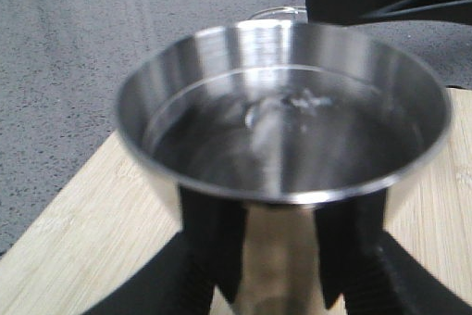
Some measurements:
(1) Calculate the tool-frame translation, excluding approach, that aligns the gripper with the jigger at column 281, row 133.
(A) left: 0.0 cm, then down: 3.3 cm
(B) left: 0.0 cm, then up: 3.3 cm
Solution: (B) left: 0.0 cm, then up: 3.3 cm
